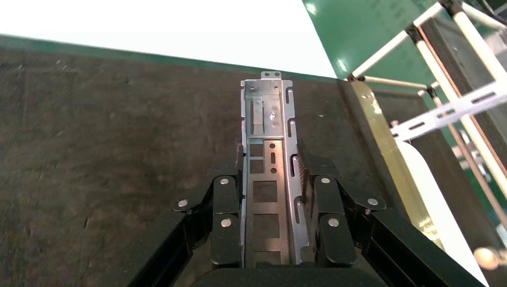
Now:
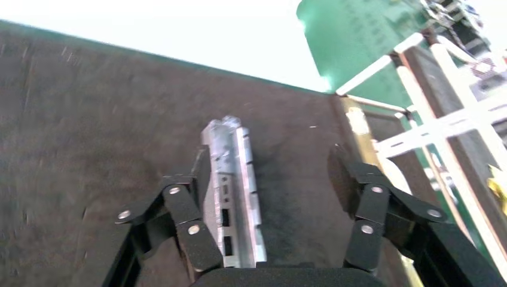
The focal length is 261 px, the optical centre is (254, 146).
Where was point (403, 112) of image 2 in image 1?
[426, 89]
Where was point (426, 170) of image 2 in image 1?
[454, 149]
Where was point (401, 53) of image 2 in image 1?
[418, 27]
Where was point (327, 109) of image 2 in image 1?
[336, 95]
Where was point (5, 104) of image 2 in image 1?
[3, 120]
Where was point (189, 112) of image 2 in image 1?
[189, 111]
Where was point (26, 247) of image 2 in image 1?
[32, 259]
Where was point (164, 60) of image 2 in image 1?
[160, 60]
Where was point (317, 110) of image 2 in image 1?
[325, 98]
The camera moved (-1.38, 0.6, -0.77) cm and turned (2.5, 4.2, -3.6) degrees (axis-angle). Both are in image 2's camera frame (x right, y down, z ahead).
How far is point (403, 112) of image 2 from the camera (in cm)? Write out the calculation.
Match in image 1: (426, 89)
Lens distortion: small
Corrected for the turn = (426, 89) rotated by (-2.5, -4.2, 3.6) degrees = (401, 113)
Parallax in x = 401 - 403 = -2 px, too small to triangulate
Estimated depth ≈ 160.6 cm
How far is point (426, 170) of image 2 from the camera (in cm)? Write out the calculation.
Match in image 1: (454, 149)
Lens distortion: small
Corrected for the turn = (454, 149) rotated by (-2.5, -4.2, 3.6) degrees = (425, 171)
Parallax in x = 425 - 426 = -1 px, too small to triangulate
Estimated depth ≈ 152.7 cm
